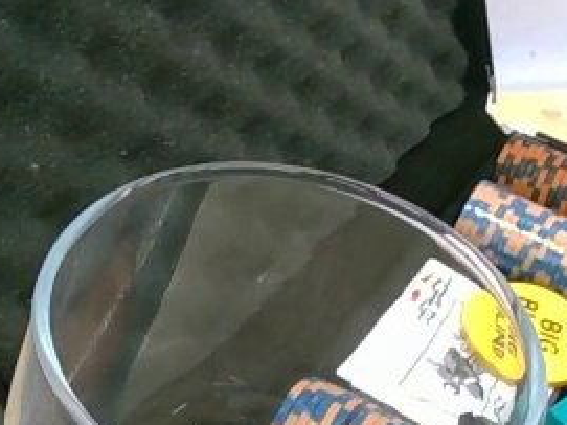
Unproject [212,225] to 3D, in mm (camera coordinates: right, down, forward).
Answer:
(-12, 2, 142)

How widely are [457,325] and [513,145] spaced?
268mm

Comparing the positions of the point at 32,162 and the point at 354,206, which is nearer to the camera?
the point at 354,206

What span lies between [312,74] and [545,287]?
13.2cm

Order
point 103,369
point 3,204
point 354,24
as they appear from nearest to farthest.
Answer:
point 103,369 → point 3,204 → point 354,24

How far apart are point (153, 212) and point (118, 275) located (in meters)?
0.01

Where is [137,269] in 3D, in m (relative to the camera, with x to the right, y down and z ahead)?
(-0.024, 0.010, 0.136)

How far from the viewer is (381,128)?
36.5 cm

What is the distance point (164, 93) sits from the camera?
0.26 meters

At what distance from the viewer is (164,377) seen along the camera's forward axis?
148 mm

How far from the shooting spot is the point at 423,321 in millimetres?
140

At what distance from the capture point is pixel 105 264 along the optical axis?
129mm

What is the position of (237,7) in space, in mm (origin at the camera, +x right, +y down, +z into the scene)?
(-16, -68, 283)

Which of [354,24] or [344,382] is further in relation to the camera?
[354,24]

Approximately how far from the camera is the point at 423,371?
0.459 feet

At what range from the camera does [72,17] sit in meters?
0.23

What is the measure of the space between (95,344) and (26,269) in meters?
0.10

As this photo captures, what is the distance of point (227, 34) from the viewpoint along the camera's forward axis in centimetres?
28.1

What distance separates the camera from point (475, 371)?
13.3 cm

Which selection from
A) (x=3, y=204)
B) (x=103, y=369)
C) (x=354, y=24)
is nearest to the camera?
(x=103, y=369)

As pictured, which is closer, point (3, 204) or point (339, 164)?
point (3, 204)

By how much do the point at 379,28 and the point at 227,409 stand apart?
0.24 m
